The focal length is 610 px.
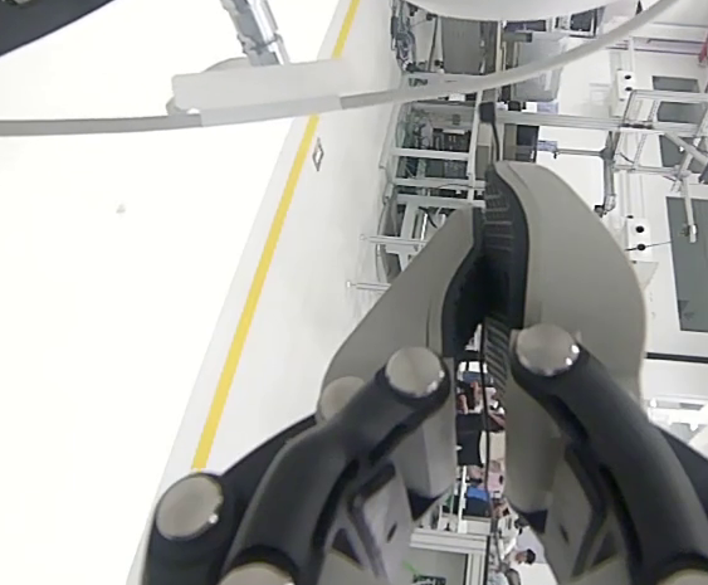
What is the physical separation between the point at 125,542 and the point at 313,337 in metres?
2.69

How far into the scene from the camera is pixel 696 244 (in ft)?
18.82

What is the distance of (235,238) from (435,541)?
2.62 metres

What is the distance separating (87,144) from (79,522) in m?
0.25

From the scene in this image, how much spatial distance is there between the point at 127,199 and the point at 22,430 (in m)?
0.16

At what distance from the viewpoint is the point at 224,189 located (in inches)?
22.73

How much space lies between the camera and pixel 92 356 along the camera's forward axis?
43.2 centimetres

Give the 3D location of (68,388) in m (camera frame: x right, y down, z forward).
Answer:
(-0.173, 0.058, 0.412)

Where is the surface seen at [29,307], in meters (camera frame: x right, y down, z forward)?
(-0.180, 0.008, 0.371)

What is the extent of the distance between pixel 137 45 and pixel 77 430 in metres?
0.26

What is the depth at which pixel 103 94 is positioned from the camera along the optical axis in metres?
0.40

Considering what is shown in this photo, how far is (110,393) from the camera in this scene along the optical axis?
1.492ft

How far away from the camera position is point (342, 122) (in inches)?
125.10

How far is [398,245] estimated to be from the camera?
12.927 feet

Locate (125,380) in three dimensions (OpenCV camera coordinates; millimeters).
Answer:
(-159, 62, 471)

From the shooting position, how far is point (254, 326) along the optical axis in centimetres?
245.1

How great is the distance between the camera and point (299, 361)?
118.43 inches
